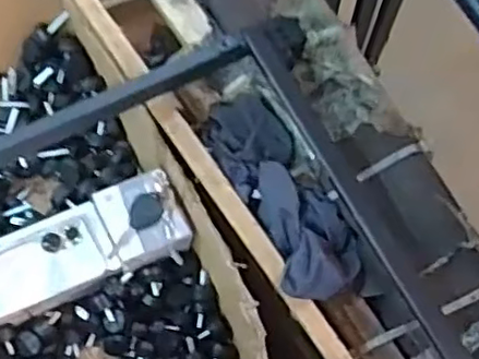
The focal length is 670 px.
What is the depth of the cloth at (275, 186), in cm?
65.7
